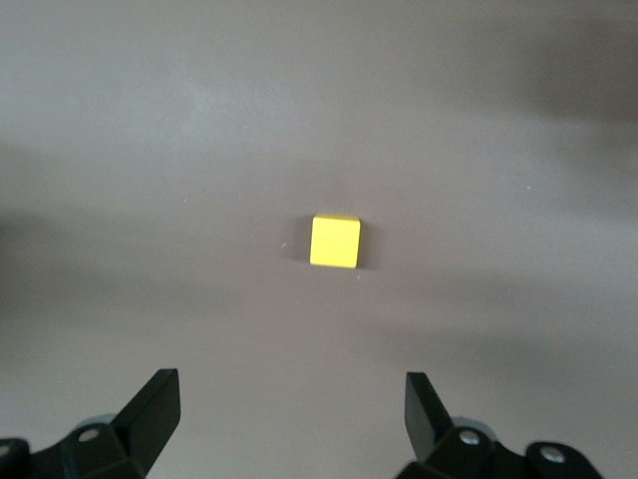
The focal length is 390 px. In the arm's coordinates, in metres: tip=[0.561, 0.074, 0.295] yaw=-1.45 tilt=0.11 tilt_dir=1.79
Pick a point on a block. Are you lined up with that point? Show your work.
Block: pixel (335, 242)
Spot straight below the gripper: (334, 266)
Gap right in the image ≈ 0.000 m
Gap up in the image ≈ 0.026 m
Image right, in the arm's axes = (cos(yaw), sin(yaw)) = (cos(-1.45), sin(-1.45)) = (0.121, -0.993)
Image up, in the arm's axes = (-sin(yaw), cos(yaw)) = (0.993, 0.121)
Move = gap right × image right + gap up × image up = 0.000 × (0.121, -0.993) + 0.026 × (0.993, 0.121) = (0.026, 0.003) m
Goal = tip + move = (0.561, 0.074) + (0.026, 0.003) = (0.587, 0.077) m
Length of the move = √(0.026² + 0.003²) = 0.026 m
Lined up (within 0.02 m)? 0.026 ≥ 0.02, so no
